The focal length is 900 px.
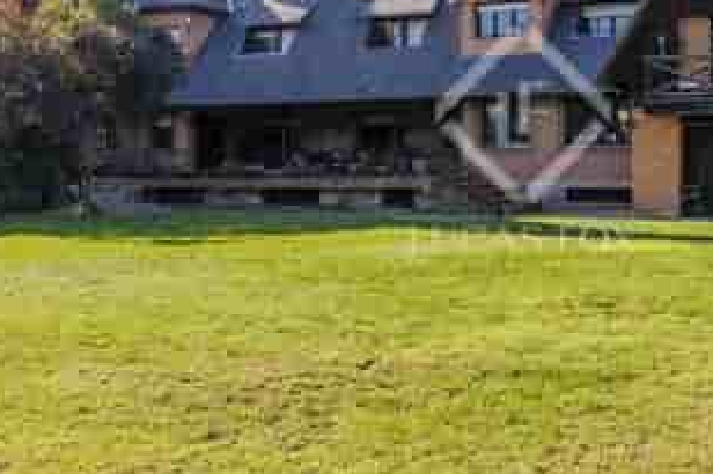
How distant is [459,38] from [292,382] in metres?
20.3

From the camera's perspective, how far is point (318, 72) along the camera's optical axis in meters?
26.5

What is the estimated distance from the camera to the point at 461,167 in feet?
75.9

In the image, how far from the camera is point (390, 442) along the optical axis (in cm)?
454

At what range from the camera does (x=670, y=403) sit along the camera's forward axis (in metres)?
4.84

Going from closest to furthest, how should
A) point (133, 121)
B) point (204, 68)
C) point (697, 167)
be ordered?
point (697, 167)
point (133, 121)
point (204, 68)

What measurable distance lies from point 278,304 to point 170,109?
69.3 feet

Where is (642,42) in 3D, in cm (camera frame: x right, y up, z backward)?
(656, 447, -1962)

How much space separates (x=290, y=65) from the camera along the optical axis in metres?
27.2

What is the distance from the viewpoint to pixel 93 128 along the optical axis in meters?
22.7

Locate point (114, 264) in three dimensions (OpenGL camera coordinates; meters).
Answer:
(-2.75, -0.28, -11.31)

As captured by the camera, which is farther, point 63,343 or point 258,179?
point 258,179

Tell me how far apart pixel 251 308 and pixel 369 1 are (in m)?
20.7

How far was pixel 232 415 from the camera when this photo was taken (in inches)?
202

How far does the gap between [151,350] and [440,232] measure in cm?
831

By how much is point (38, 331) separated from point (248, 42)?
73.8 feet

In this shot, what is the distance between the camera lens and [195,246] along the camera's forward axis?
43.5 feet

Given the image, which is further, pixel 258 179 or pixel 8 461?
pixel 258 179

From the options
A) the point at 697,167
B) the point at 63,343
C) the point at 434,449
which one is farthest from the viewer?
the point at 697,167

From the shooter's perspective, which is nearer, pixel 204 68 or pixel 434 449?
pixel 434 449

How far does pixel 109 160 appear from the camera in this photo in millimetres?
28772

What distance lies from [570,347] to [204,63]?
24180 millimetres

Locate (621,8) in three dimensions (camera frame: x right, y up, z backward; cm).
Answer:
(693, 603, -2240)
